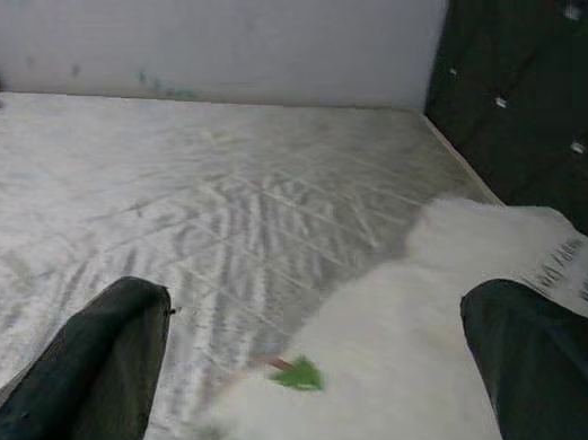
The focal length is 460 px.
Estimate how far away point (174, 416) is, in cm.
51.2
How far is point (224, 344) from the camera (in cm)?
60.1
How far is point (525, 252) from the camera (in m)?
0.51
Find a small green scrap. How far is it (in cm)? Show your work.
Location: (297, 376)
Edge pixels: (273, 374), (321, 374)
Span in the image = 321 − 273 = 48 px
Physical span ≈ 4.2 cm
Depth = focal length × physical span / span in the image = 460 × 4.2 / 48 = 40.2 cm
